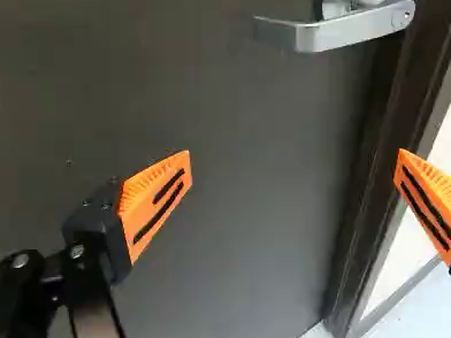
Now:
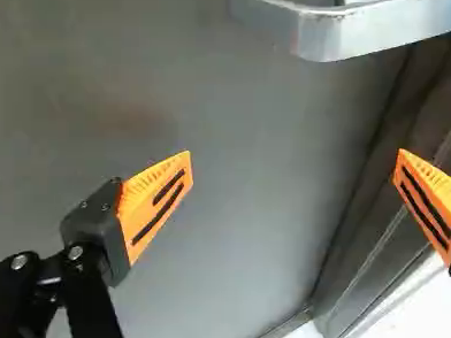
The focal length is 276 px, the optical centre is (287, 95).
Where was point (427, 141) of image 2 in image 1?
[379, 107]
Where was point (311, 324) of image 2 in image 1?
[321, 325]
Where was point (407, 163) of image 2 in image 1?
on the gripper
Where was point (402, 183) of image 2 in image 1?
on the gripper
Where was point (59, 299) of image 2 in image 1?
on the gripper
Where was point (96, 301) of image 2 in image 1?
on the gripper
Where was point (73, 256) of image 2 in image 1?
on the gripper
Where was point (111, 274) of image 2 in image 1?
on the gripper
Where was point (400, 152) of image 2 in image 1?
on the gripper
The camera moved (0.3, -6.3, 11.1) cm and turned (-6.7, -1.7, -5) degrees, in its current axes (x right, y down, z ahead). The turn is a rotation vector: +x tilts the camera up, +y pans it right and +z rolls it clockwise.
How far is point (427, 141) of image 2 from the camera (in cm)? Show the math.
Same point in image 1: (379, 107)
Lens distortion: small
Without the rotation = (379, 107) rotated by (6.7, 1.7, 5) degrees = (388, 83)
Parallax in y = 83 - 141 = -58 px
Pixels from centre = 83 - 95 = -12 px
Depth = (focal length * move down - pixels from centre * move ahead) / parallax = (276 * (-6.3) - (-12) * 11.1) / (-58) = (-1738.8 - (-133.2)) / (-58) = -1605.6 / (-58) = 27.7 cm
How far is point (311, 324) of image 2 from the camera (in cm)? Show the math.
Same point in image 1: (321, 325)
Lens distortion: small
Without the rotation = (321, 325) rotated by (6.7, 1.7, 5) degrees = (309, 278)
Parallax in y = 278 - 324 = -46 px
Pixels from centre = 278 - 95 = 183 px
Depth = (focal length * move down - pixels from centre * move ahead) / parallax = (276 * (-6.3) - 183 * 11.1) / (-46) = (-1738.8 - 2031.3) / (-46) = -3770.1 / (-46) = 82.0 cm
